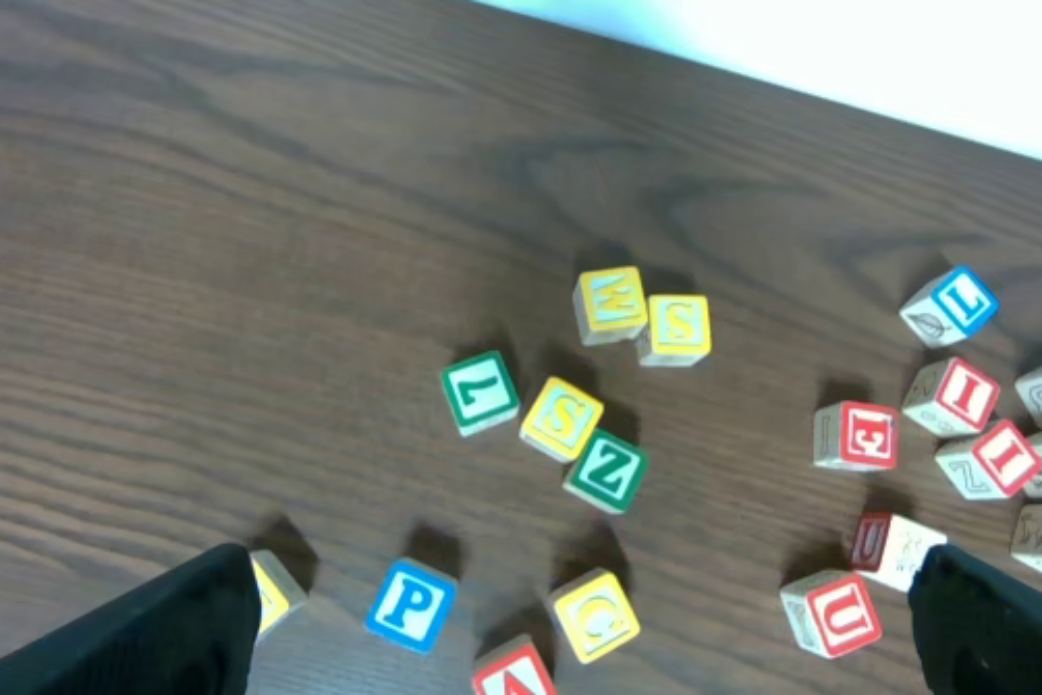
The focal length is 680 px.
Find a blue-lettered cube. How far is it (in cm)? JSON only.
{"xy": [416, 598], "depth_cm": 28.8}
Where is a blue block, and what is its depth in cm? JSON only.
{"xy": [970, 303], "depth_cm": 36.0}
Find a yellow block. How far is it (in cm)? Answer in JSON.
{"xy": [590, 604], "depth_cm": 29.8}
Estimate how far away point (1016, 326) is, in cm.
39.6
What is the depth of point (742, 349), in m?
0.37
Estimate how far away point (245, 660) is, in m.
0.09
